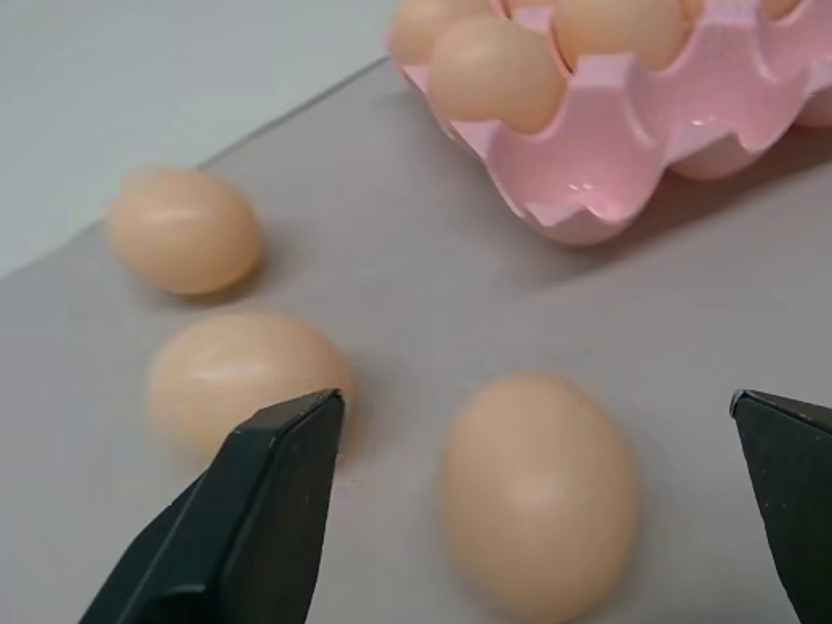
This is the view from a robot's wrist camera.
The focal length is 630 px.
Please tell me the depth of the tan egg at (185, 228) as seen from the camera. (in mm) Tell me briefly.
The depth of the tan egg at (185, 228) is 186 mm.

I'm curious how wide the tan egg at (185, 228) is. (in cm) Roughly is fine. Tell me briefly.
To fit around the tan egg at (185, 228), the fingers should spread 5 cm.

